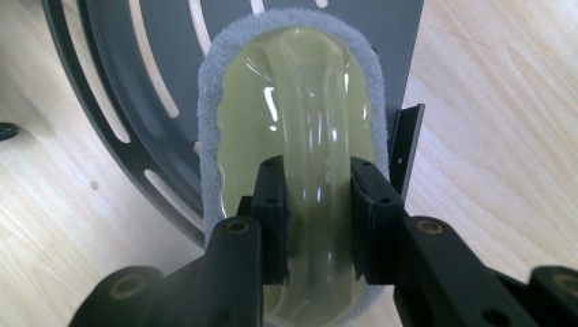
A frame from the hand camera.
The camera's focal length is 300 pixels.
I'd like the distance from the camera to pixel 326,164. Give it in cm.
approximately 8.8 centimeters

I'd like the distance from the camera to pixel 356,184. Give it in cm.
approximately 8.6 centimeters

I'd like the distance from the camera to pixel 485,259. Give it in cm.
approximately 20.3 centimeters

